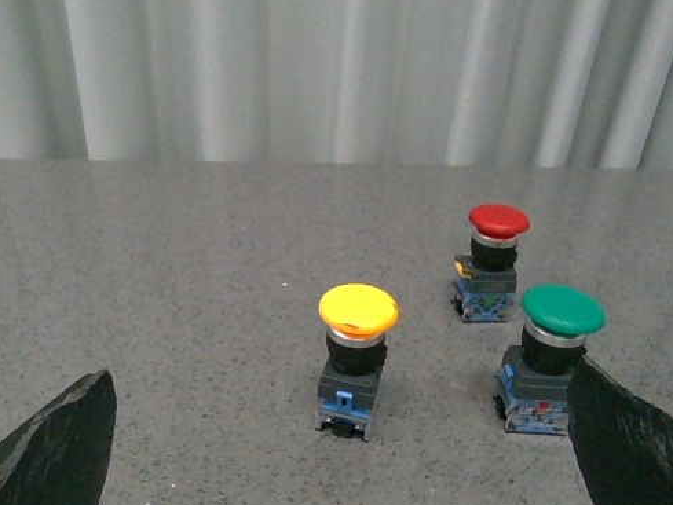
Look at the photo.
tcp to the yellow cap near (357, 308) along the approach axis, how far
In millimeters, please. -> 140 millimeters.
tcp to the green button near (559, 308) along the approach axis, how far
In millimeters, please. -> 136 millimeters.
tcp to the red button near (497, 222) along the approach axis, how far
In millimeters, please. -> 234 millimeters.
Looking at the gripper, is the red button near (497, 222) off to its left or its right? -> Right.
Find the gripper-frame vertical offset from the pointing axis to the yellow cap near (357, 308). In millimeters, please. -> 79 millimeters down.
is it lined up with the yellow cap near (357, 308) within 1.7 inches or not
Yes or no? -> No.
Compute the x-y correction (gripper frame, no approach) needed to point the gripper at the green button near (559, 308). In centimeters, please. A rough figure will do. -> 12 centimeters right and 8 centimeters down.
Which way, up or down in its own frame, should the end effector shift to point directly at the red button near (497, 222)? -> Down.
